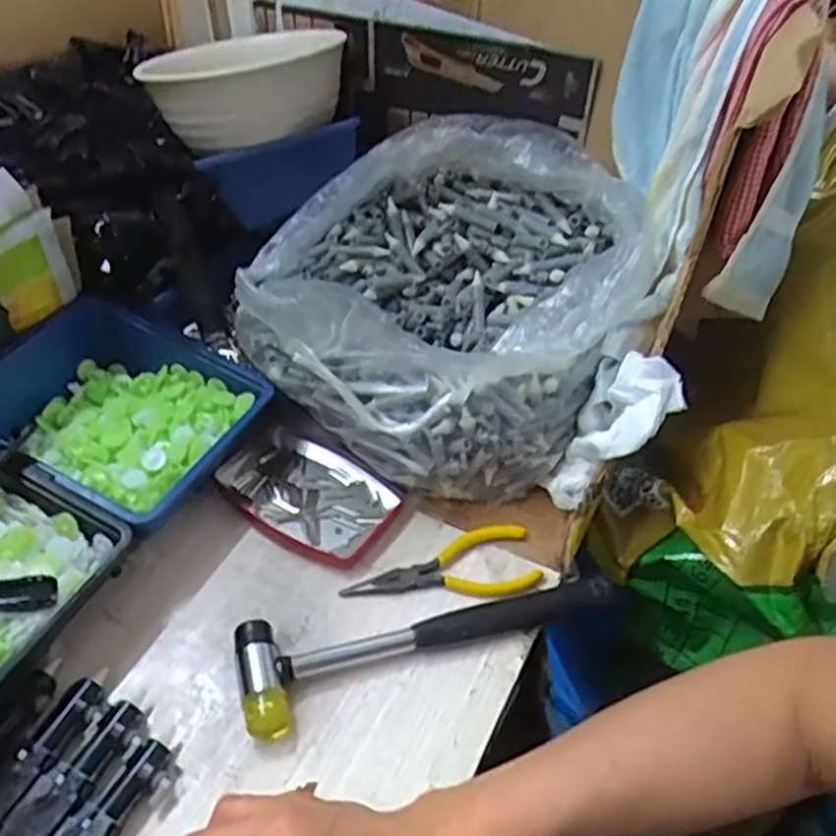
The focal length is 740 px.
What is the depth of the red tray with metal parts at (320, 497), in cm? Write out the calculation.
Opposite edges: (241, 449), (374, 542)
True size parallel to the image plane ≈ 11.5 cm
Size in pixels = √((374 - 241)² + (542 - 449)²) = 162 px
Depth = focal length · true size / size in pixels = 740 · 11.5 / 162 = 52.5 cm
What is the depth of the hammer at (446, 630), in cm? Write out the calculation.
Opposite edges: (234, 648), (623, 596)
True size parallel to the image plane ≈ 23.9 cm
Size in pixels = √((623 - 234)² + (648 - 596)²) = 392 px
Depth = focal length · true size / size in pixels = 740 · 23.9 / 392 = 45.1 cm
